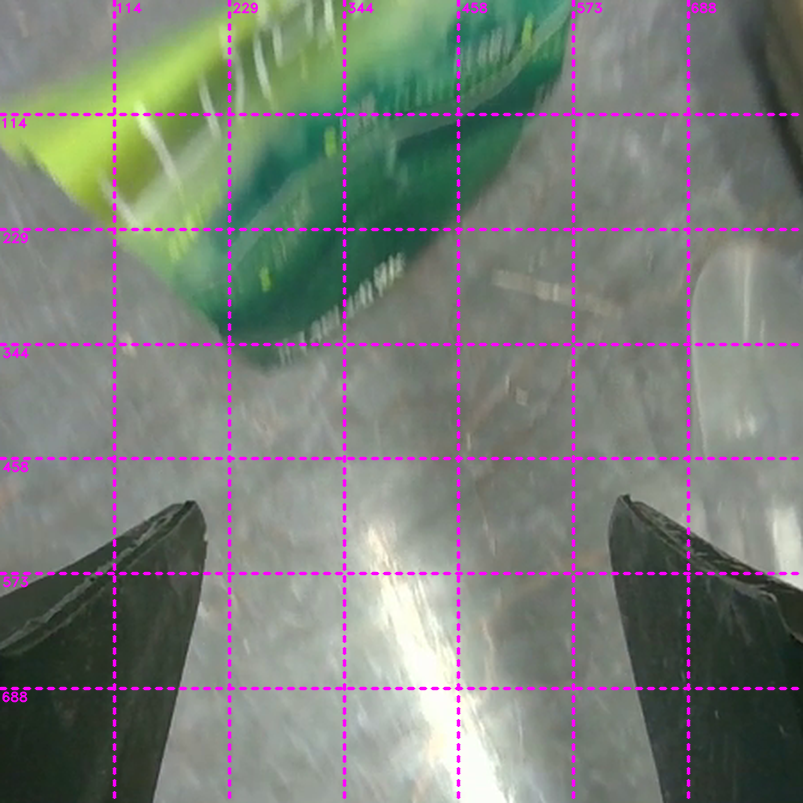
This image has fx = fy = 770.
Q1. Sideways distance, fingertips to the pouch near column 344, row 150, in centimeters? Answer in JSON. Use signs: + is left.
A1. {"left_cm": 2.4}

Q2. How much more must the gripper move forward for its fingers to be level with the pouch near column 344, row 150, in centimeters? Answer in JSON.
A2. {"answer_cm": 17.4}

